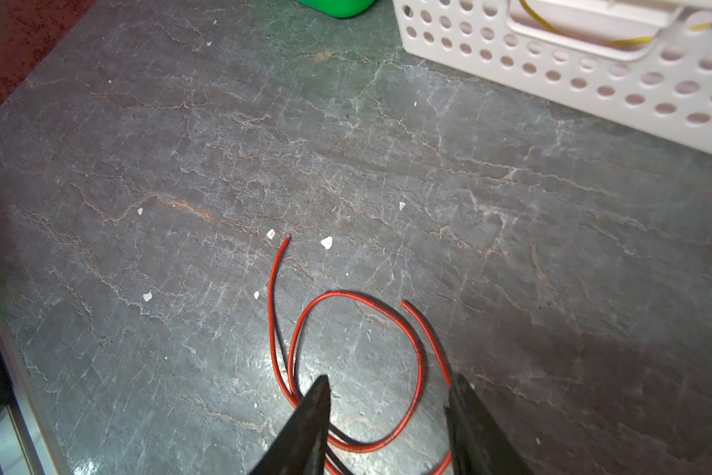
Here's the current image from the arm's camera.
Q: fingertip offset to the white basket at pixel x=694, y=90 in gripper frame? Measure in cm. Format: JSON Use signs: + is left and down and forward. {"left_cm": -14.9, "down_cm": -8.9, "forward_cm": 8.7}
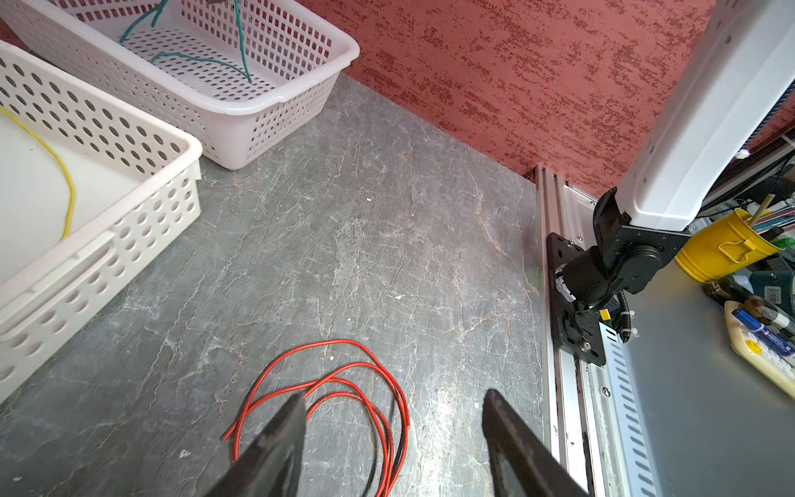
Q: fingertip offset to the slotted basket at pixel x=238, y=114 in gripper frame? Measure in cm. Format: JSON Positive means left and down and forward. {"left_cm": 13.2, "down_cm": -7.4, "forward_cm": 19.7}
